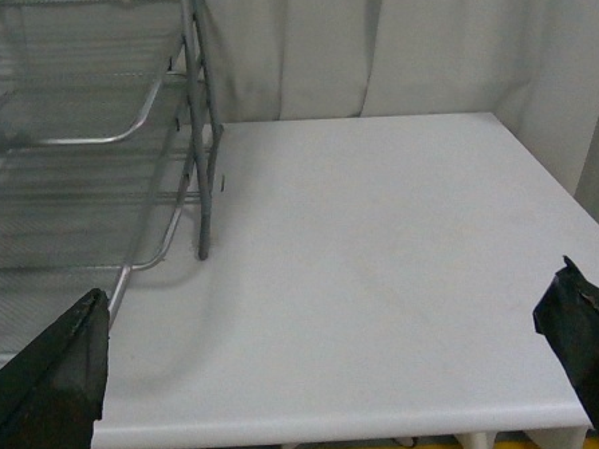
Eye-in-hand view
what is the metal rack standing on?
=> a white table
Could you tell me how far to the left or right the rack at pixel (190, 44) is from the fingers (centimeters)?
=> left: 7.4
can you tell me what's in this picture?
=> a grey metal mesh rack stands on the left of a mostly empty white table, with a pale curtain-like backdrop behind it and black gripper fingers at the edges.
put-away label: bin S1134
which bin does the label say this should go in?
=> bin S1134
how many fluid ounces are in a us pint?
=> there are 16 us fluid ounces in a us pint.
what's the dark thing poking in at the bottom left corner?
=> a black gripper finger
